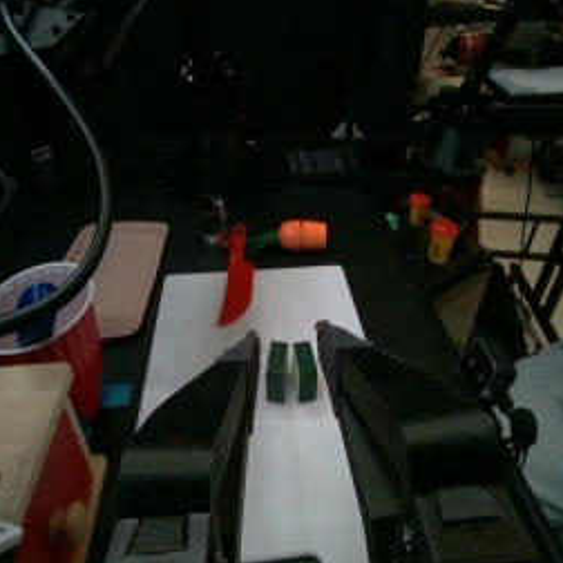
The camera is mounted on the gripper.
* **the red knife at <235, 278> distance to camera:** 51.9 centimetres
* **depth difference (the white mat at <197, 313> farther than the spot at <97, 492>):** 16.7 centimetres
* **depth to the spot at <331, 206>:** 67.2 centimetres
* **range the red knife at <235, 278> to the spot at <412, 144>:** 61.4 centimetres
* **the spot at <275, 68> to the spot at <530, 503> depth separation:** 49.0 centimetres
* **the spot at <161, 48> distance from lens:** 76.1 centimetres
